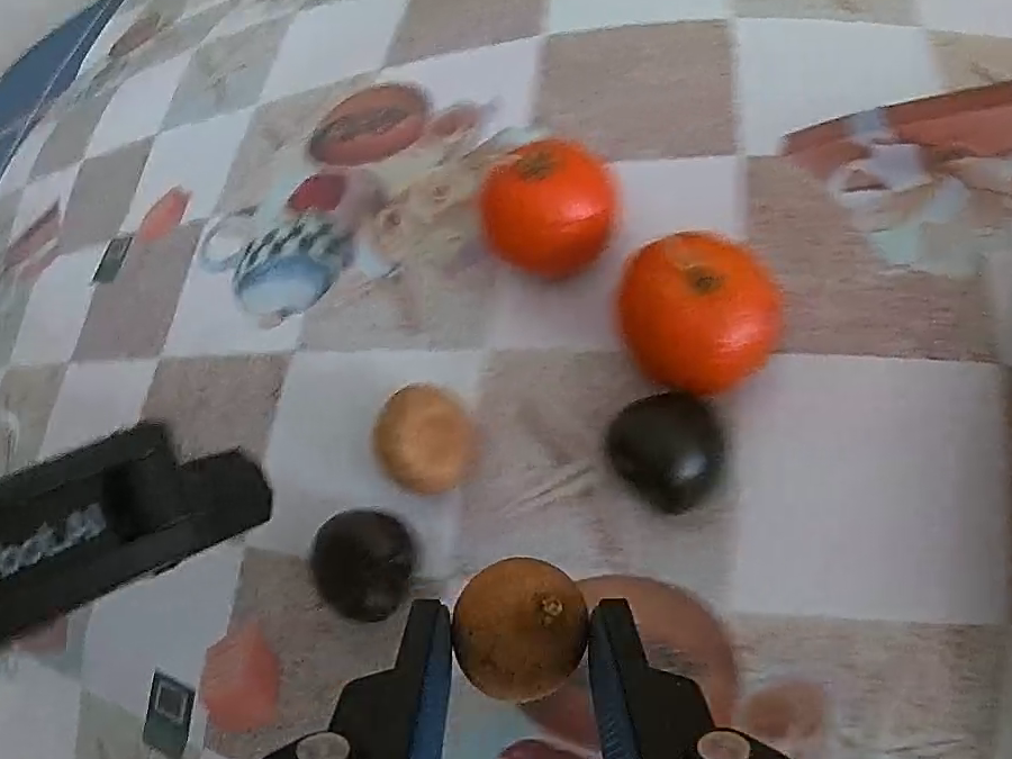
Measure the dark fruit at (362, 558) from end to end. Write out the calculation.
Actual size ~ 2.5 cm
Endpoints: (349, 617), (373, 511)
Apparent size = sqrt((373 - 349)**2 + (617 - 511)**2) = 109 px
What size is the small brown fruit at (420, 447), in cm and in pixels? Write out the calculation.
Actual size ~ 2.5 cm
Endpoints: (401, 486), (449, 391)
Apparent size = sqrt((449 - 401)**2 + (486 - 391)**2) = 106 px
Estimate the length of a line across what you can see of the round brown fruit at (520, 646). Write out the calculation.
Actual size ~ 2.6 cm
Endpoints: (520, 558), (520, 702)
Apparent size = 702 - 558 = 144 px
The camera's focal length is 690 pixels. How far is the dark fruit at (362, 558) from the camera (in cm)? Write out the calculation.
Distance from the camera = focal length * actual size / apparent size = 690 * 2.5 / 109 = 15.8 cm
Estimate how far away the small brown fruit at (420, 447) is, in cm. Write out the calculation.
Distance from the camera = focal length * actual size / apparent size = 690 * 2.5 / 106 = 16.3 cm
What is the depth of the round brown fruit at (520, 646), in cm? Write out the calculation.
Distance from the camera = focal length * actual size / apparent size = 690 * 2.6 / 144 = 12.5 cm
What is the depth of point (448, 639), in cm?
11.3
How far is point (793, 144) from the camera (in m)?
0.169
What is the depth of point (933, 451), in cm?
13.5
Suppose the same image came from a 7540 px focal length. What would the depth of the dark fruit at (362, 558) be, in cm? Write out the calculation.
Distance from the camera = focal length * actual size / apparent size = 7540 * 2.5 / 109 = 172.9 cm
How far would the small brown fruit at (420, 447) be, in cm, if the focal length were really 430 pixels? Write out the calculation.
Distance from the camera = focal length * actual size / apparent size = 430 * 2.5 / 106 = 10.1 cm
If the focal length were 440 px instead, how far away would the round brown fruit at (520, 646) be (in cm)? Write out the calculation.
Distance from the camera = focal length * actual size / apparent size = 440 * 2.6 / 144 = 7.9 cm
